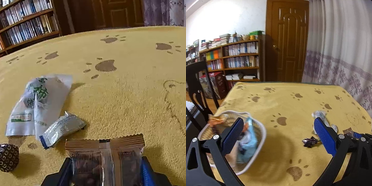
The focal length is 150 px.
### am i right that the white-and-green pouch at pixel x=39, y=103 is further from camera than the silver sachet at pixel x=62, y=128
Format: JSON
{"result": true}

### Tell me how far into the scene the yellow paw-print bench at pixel x=157, y=106 sits, measured from the camera. I need it in metres. A rough figure will do. Format: JSON
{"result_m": 0.17}

### Report the point-to-point distance between the yellow paw-print bench at pixel x=157, y=106 and the white-and-green pouch at pixel x=39, y=103. I need it in metres. A rough figure will do. Format: JSON
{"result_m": 0.14}

### depth of pixel x=56, y=22
I need it in metres. A rough figure will do. Format: JSON
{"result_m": 1.45}

### Is the camera closer to pixel x=105, y=32 than to pixel x=142, y=60? Format: JSON
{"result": false}

### how far away is pixel x=105, y=32 from pixel x=56, y=22
I need it in metres. A rough figure will do. Format: JSON
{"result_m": 1.23}

